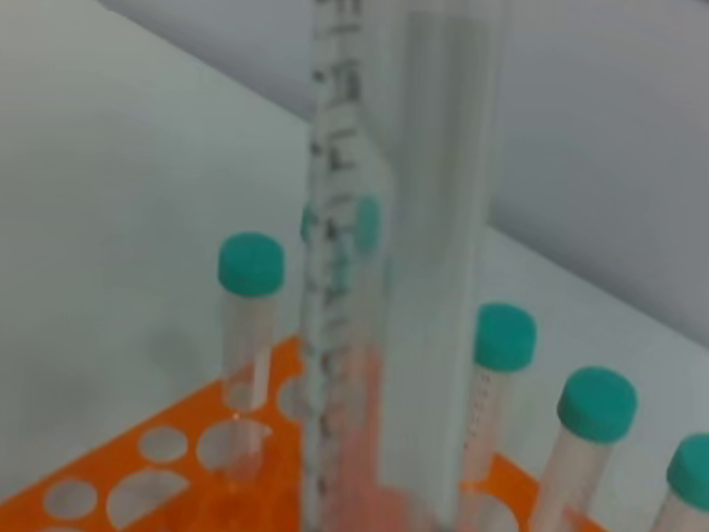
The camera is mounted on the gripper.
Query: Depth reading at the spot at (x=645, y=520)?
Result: approximately 44.0cm
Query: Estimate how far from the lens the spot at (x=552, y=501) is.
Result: approximately 35.3cm
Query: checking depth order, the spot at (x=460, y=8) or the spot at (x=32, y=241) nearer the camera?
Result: the spot at (x=460, y=8)
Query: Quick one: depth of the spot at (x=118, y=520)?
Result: approximately 39.4cm
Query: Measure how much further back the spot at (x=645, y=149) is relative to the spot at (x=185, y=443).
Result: approximately 10.0cm
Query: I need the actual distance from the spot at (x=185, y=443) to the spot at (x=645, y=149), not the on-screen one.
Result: approximately 24.9cm
